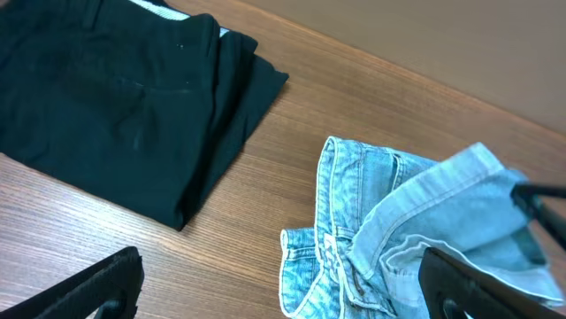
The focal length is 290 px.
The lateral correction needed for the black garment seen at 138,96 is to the left.
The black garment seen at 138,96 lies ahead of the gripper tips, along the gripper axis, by 25 cm.
